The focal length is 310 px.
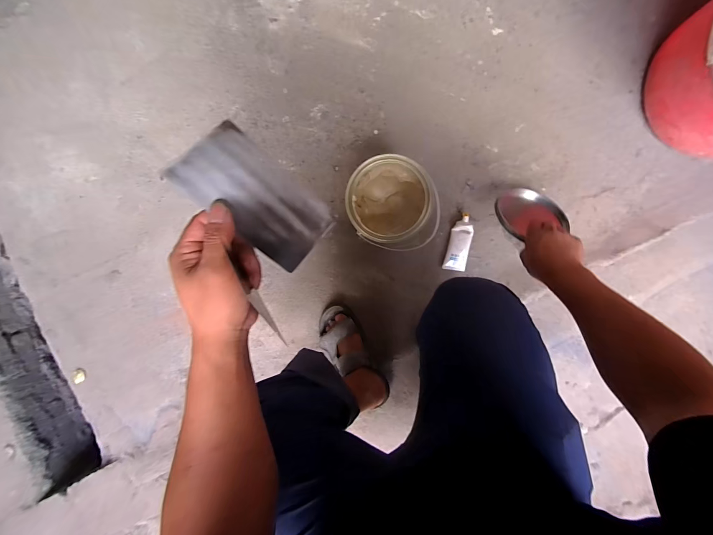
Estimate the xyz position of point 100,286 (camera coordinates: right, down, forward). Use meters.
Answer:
(-0.720, 0.055, 0.864)

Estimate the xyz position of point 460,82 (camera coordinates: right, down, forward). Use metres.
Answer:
(0.230, -0.409, 0.678)

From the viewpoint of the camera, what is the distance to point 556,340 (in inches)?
28.54

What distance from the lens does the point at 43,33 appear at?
78.8 centimetres

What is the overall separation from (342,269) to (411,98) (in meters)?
0.421

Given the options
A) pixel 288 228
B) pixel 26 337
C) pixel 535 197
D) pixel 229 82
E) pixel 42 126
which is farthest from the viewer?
pixel 26 337

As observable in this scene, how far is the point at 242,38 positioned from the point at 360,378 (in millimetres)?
816

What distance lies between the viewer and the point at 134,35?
0.744 m

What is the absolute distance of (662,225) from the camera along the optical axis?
0.662m

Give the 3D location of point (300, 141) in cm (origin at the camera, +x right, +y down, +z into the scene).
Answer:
(-13.4, -29.9, 73.0)

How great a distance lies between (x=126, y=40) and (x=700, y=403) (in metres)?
1.212

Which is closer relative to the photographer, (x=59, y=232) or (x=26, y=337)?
(x=59, y=232)

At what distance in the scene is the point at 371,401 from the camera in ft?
2.152

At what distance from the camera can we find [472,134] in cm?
68.7

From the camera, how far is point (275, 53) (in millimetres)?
715

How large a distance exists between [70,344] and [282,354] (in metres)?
0.636

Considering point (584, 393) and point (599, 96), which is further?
point (584, 393)

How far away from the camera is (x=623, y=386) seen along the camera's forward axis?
357 millimetres

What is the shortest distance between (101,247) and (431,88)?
94.4 centimetres

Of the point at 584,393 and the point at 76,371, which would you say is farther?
the point at 76,371

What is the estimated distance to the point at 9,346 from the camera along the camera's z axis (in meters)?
1.008

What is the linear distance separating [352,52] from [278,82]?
185 millimetres

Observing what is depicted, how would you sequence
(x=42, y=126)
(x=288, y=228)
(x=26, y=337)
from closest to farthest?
(x=288, y=228) < (x=42, y=126) < (x=26, y=337)
